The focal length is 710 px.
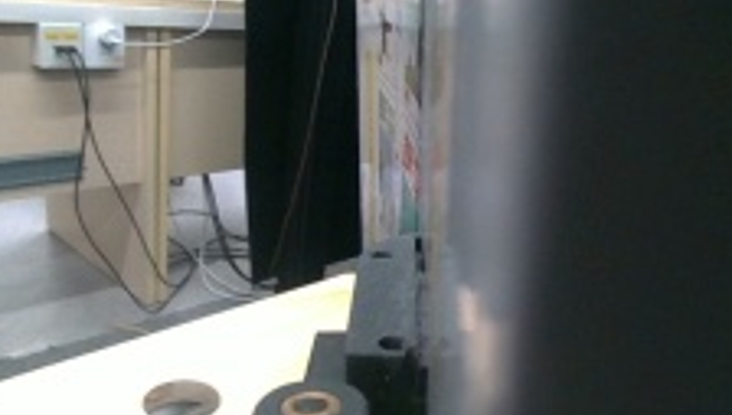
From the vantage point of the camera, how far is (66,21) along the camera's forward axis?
1.398 metres

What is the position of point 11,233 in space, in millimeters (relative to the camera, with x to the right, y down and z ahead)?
(-983, 76, 2022)

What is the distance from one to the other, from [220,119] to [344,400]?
1700 mm

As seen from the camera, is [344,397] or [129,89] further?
[129,89]

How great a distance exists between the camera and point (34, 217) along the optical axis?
2153 millimetres

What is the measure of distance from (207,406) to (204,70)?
4.284ft

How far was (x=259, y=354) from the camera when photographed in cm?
52.3

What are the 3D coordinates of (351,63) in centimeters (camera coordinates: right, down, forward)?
(-2.8, -30.1, 151.8)

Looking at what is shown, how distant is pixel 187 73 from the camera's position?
1.632 metres

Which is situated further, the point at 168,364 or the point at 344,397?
the point at 168,364

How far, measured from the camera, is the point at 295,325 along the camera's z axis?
0.571m

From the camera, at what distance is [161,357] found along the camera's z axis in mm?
505

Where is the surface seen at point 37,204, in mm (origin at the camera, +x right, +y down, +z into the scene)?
(-1009, -6, 2244)

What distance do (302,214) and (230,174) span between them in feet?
1.944

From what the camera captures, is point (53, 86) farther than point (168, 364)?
Yes

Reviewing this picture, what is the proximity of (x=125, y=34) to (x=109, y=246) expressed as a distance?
51.8 cm

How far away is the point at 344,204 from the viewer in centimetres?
166.3

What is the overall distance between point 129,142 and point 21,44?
11.59 inches

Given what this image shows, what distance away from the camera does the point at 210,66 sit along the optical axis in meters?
1.665

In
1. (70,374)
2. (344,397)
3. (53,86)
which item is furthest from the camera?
(53,86)

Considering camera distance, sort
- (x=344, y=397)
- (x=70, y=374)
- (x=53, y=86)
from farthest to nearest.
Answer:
(x=53, y=86) > (x=70, y=374) > (x=344, y=397)

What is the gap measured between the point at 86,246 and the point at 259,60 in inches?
30.94

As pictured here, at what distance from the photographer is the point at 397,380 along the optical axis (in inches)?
3.42
